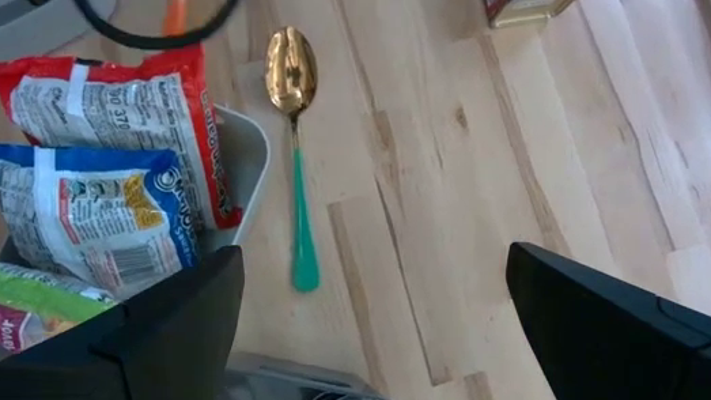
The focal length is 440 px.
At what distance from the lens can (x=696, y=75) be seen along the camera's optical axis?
404 mm

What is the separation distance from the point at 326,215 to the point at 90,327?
0.931 ft

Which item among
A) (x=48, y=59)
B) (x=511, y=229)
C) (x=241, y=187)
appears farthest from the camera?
(x=511, y=229)

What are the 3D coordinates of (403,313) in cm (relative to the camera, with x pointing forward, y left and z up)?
(34.6, -3.7, -8.8)

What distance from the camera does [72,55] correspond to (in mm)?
342

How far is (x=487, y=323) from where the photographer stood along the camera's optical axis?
35.2 cm

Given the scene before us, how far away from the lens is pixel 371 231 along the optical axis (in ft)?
1.15

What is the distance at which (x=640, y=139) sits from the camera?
0.39m

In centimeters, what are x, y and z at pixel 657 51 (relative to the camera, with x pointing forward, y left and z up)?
(40.3, -27.3, 13.5)

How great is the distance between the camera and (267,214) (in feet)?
1.13

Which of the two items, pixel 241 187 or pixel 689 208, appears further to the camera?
pixel 689 208

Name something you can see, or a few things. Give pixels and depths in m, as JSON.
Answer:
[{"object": "green handle", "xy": [295, 155], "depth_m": 0.350}]

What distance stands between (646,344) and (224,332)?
0.254 ft

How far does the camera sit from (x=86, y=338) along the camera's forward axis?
0.06 meters

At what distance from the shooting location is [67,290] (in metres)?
0.21

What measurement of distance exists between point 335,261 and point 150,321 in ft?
0.92

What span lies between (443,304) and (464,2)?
10.18 inches

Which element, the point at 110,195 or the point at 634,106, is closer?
the point at 110,195
